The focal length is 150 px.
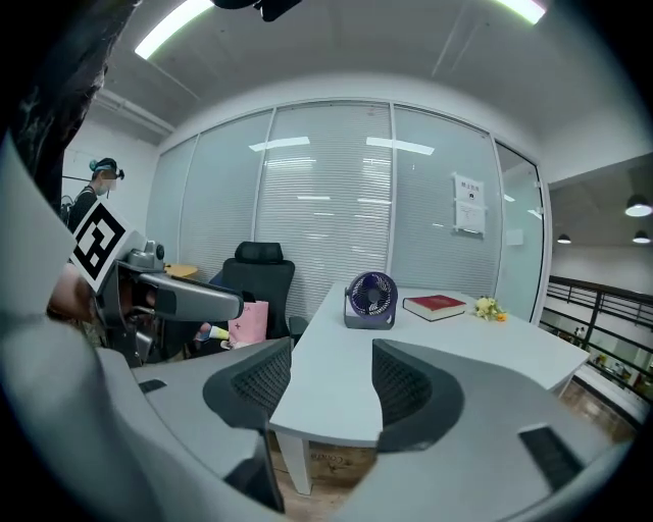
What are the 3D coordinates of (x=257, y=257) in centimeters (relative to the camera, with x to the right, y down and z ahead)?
(-51.3, -5.2, 106.3)

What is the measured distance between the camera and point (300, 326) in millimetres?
643

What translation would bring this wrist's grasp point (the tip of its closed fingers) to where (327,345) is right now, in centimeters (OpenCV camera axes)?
(0.4, 15.7, 26.8)

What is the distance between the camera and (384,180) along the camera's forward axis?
106.6 cm

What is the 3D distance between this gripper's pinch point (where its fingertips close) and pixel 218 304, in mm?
96

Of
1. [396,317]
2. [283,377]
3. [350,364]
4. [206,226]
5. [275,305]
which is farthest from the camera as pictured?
[206,226]

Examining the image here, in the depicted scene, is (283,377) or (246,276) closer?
(283,377)

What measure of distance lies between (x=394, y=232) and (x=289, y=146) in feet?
3.804

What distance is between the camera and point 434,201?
1025 millimetres

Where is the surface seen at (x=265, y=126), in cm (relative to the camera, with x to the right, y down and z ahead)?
(-61.1, -135.2, 115.2)

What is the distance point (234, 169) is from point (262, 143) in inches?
14.72

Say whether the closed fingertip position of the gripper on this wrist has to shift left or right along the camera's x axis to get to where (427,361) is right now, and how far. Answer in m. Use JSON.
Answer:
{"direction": "right", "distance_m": 0.058}

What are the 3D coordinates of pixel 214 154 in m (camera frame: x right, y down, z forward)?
(-1.241, -1.209, 1.249)

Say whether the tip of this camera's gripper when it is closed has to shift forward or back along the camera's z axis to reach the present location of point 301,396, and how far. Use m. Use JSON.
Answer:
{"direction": "forward", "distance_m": 0.104}

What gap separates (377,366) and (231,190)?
1.679m

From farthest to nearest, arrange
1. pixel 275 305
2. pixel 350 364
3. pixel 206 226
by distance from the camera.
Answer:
pixel 206 226 → pixel 275 305 → pixel 350 364

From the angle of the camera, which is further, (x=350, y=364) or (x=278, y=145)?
(x=278, y=145)

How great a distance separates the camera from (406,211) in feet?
3.497

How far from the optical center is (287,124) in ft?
3.690

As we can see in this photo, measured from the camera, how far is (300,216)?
117.3cm

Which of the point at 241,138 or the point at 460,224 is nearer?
the point at 460,224

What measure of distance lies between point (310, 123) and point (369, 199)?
905 millimetres

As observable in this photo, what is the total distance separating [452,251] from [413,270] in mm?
372

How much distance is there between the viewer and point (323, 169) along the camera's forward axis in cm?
111.9

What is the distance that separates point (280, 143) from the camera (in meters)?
1.147

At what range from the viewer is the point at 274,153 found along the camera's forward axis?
1160mm

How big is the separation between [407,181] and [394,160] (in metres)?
0.202
